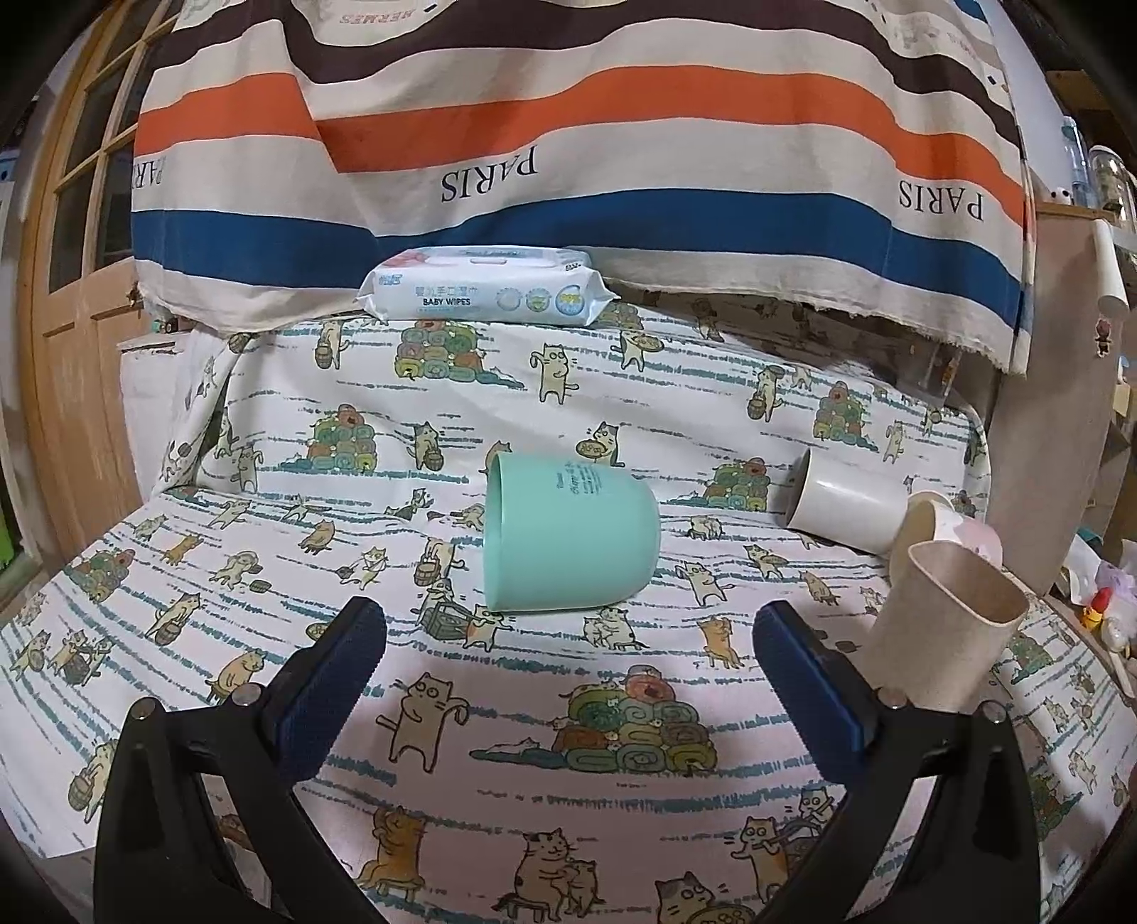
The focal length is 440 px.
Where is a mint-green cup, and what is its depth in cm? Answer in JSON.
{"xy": [570, 531], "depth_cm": 21.3}
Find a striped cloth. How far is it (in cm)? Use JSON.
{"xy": [818, 152], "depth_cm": 26.7}
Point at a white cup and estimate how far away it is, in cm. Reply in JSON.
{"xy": [838, 502], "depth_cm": 33.5}
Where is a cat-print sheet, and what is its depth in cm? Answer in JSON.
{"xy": [617, 758], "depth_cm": 16.3}
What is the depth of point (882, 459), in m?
0.41
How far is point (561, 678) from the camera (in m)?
0.20
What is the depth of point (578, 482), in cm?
22.6
